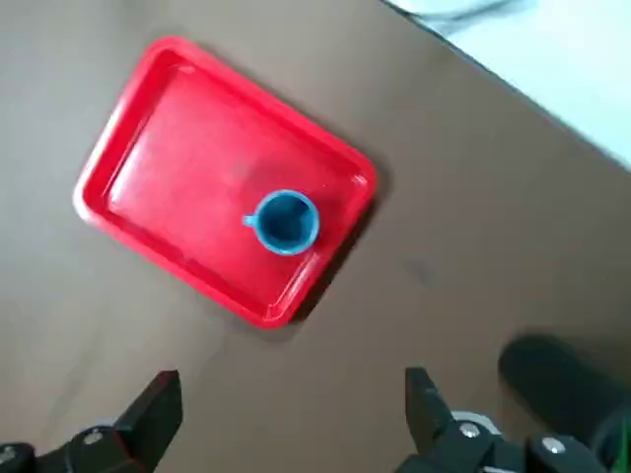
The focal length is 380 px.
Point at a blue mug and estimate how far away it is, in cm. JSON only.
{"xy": [286, 219], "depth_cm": 51.6}
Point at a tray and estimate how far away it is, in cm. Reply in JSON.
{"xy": [195, 143], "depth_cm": 51.1}
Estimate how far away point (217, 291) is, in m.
0.51
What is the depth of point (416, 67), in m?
0.49
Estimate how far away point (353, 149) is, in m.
0.48
